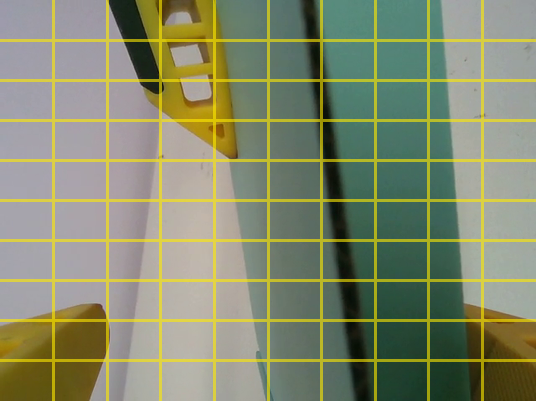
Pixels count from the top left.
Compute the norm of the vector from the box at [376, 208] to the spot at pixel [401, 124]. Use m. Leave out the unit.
0.015

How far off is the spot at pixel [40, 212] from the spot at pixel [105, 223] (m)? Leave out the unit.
0.075

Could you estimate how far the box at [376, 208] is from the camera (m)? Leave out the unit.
0.056

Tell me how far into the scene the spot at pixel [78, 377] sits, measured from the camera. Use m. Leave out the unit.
0.081

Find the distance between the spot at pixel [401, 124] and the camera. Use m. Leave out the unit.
0.055

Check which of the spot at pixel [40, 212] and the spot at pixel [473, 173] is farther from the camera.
spot at pixel [40, 212]

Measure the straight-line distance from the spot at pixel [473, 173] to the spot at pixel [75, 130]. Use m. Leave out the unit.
0.419

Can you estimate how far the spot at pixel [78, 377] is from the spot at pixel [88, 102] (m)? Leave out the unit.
0.412

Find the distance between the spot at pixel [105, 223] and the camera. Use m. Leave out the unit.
0.426

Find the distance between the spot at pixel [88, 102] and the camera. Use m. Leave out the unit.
0.412

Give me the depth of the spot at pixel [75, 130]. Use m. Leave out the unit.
0.401

